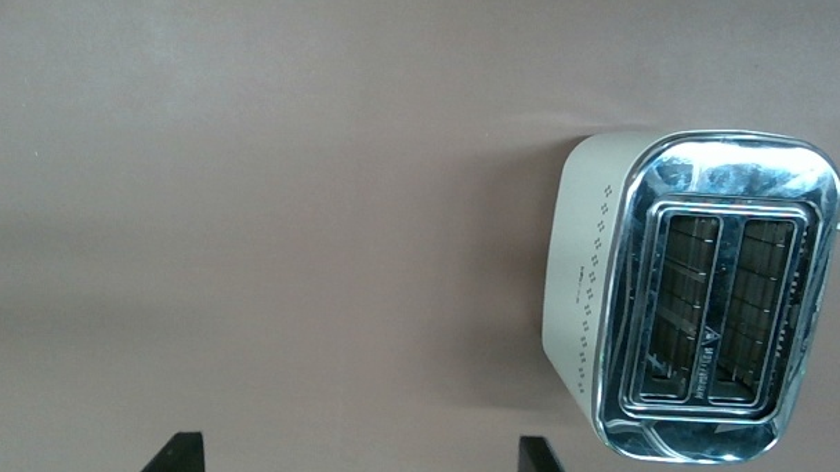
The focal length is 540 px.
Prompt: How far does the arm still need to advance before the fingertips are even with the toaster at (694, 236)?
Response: 8.7 in in the pointing direction.

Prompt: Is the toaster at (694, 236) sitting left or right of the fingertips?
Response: Hmm, right.

